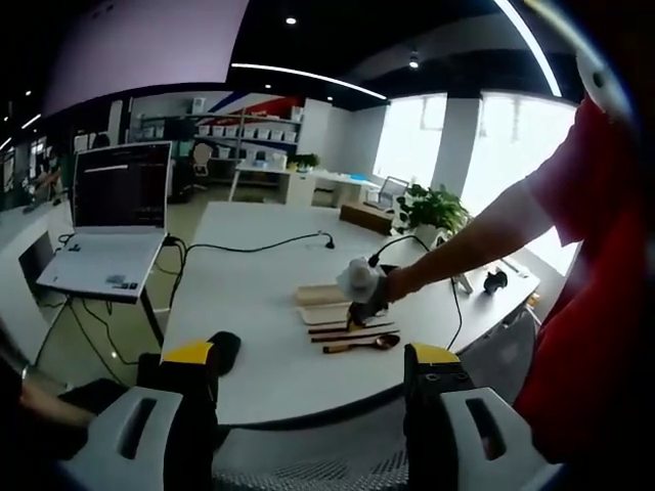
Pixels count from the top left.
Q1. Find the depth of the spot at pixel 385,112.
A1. I'd estimate 400.3 centimetres.

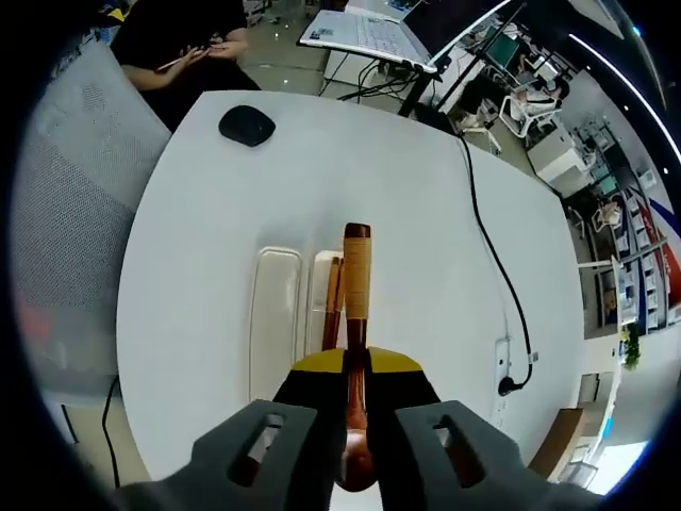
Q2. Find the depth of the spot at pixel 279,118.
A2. I'd estimate 32.1 centimetres.

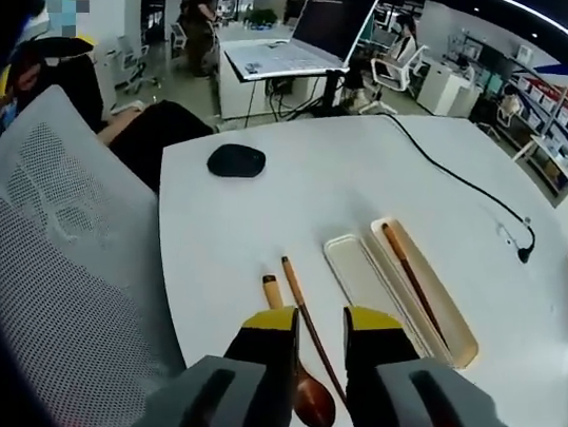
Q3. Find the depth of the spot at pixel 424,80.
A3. I'd estimate 251.0 centimetres.

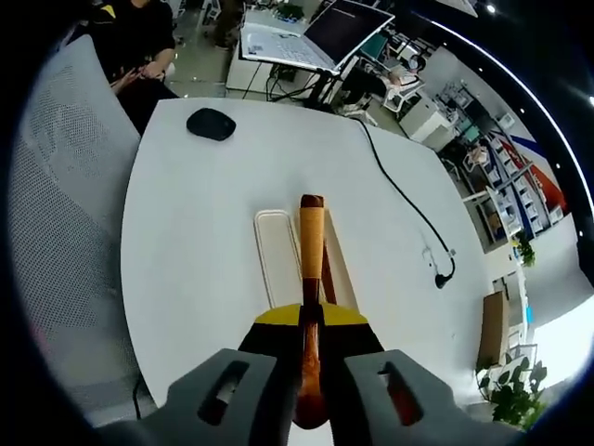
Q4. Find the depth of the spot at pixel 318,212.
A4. I'd estimate 13.1 centimetres.

